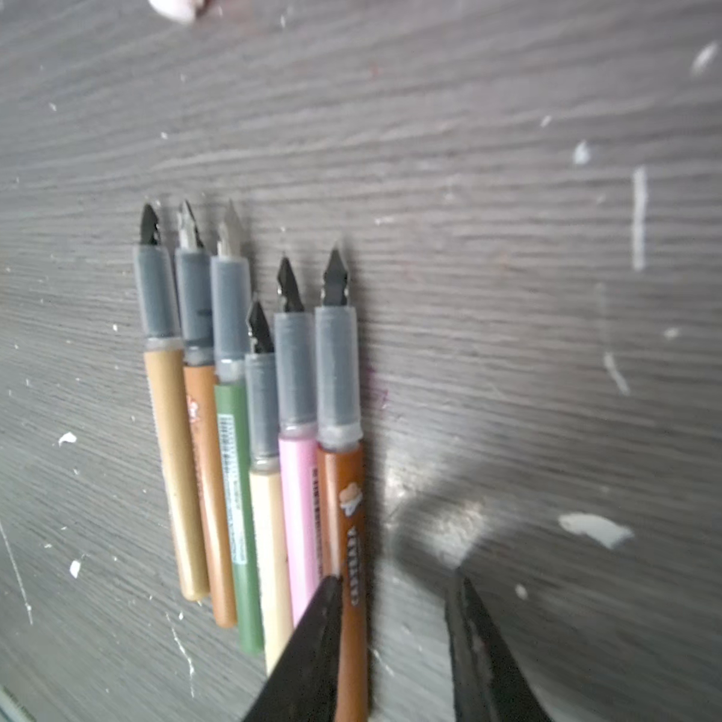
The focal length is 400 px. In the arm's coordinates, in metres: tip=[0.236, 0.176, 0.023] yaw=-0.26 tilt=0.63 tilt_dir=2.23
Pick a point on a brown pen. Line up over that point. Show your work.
Brown pen: at (336, 327)
Where the gripper would land: (416, 570)
Offset right in the image ≈ -0.018 m
Offset up in the image ≈ 0.058 m
Image right, in the arm's axes = (cos(yaw), sin(yaw)) = (cos(-0.26), sin(-0.26)) = (0.966, -0.257)
Image up, in the arm's axes = (-sin(yaw), cos(yaw)) = (0.257, 0.966)
Move = offset right × image right + offset up × image up = -0.018 × (0.966, -0.257) + 0.058 × (0.257, 0.966) = (-0.002, 0.061) m
New position = tip + move = (0.236, 0.176) + (-0.002, 0.061) = (0.234, 0.237) m
Distance to move = √((-0.002)² + 0.061²) = 0.061 m
Lined up already (within 0.02 m)? 0.061 ≥ 0.02, so no
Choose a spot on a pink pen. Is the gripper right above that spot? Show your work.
Pink pen: at (292, 319)
Where the gripper would land: (416, 570)
Offset right in the image ≈ -0.030 m
Offset up in the image ≈ 0.060 m
Image right, in the arm's axes = (cos(yaw), sin(yaw)) = (cos(-0.26), sin(-0.26)) = (0.966, -0.257)
Image up, in the arm's axes = (-sin(yaw), cos(yaw)) = (0.257, 0.966)
Move = offset right × image right + offset up × image up = -0.030 × (0.966, -0.257) + 0.060 × (0.257, 0.966) = (-0.014, 0.066) m
New position = tip + move = (0.236, 0.176) + (-0.014, 0.066) = (0.222, 0.242) m
Distance to move = √((-0.014)² + 0.066²) = 0.067 m
Lined up (within 0.02 m)? 0.067 ≥ 0.02, so no
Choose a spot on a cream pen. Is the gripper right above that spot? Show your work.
Cream pen: at (260, 359)
Where the gripper would land: (416, 570)
Offset right in the image ≈ -0.040 m
Offset up in the image ≈ 0.050 m
Image right, in the arm's axes = (cos(yaw), sin(yaw)) = (cos(-0.26), sin(-0.26)) = (0.966, -0.257)
Image up, in the arm's axes = (-sin(yaw), cos(yaw)) = (0.257, 0.966)
Move = offset right × image right + offset up × image up = -0.040 × (0.966, -0.257) + 0.050 × (0.257, 0.966) = (-0.026, 0.059) m
New position = tip + move = (0.236, 0.176) + (-0.026, 0.059) = (0.210, 0.235) m
Distance to move = √((-0.026)² + 0.059²) = 0.064 m
Lined up (within 0.02 m)? 0.064 ≥ 0.02, so no
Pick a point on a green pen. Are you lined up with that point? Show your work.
Green pen: at (228, 264)
Where the gripper would land: (416, 570)
Offset right in the image ≈ -0.051 m
Offset up in the image ≈ 0.074 m
Image right, in the arm's axes = (cos(yaw), sin(yaw)) = (cos(-0.26), sin(-0.26)) = (0.966, -0.257)
Image up, in the arm's axes = (-sin(yaw), cos(yaw)) = (0.257, 0.966)
Move = offset right × image right + offset up × image up = -0.051 × (0.966, -0.257) + 0.074 × (0.257, 0.966) = (-0.030, 0.085) m
New position = tip + move = (0.236, 0.176) + (-0.030, 0.085) = (0.206, 0.261) m
Distance to move = √((-0.030)² + 0.085²) = 0.090 m
Lined up (within 0.02 m)? 0.090 ≥ 0.02, so no
